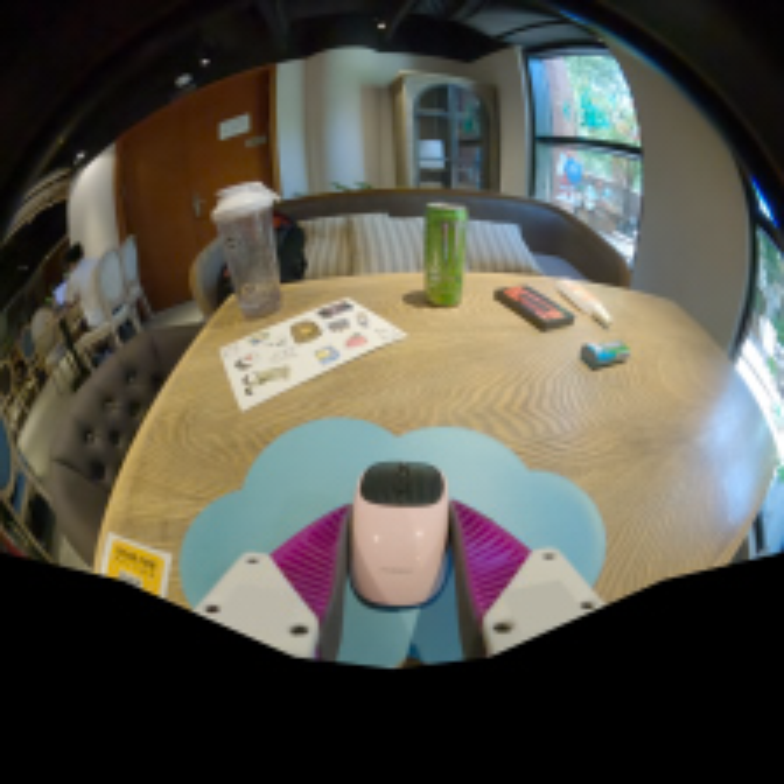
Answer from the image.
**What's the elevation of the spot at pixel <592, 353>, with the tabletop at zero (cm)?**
1.7 cm

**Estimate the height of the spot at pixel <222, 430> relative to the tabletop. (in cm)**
0.0 cm

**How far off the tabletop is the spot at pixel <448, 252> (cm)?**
8.6 cm

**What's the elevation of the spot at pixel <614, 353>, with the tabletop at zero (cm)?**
1.7 cm

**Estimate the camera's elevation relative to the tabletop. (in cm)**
20.2 cm

